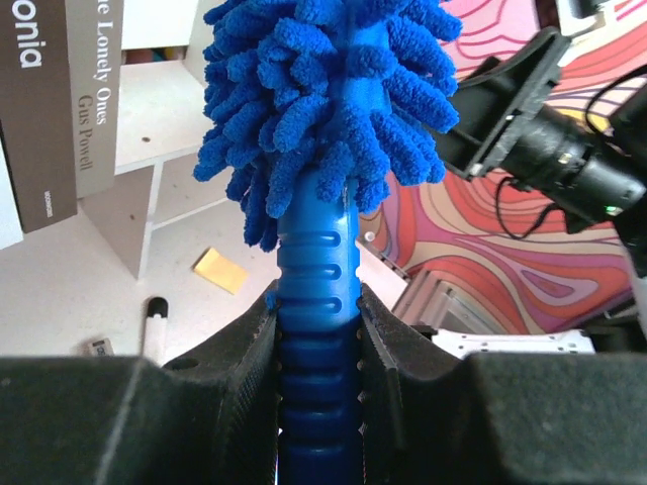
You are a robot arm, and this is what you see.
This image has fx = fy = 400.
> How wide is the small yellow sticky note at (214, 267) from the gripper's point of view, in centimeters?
roughly 4.9 centimeters
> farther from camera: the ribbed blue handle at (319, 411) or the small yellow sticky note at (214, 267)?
the small yellow sticky note
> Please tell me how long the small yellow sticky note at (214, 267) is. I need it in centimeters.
roughly 7.6 centimeters
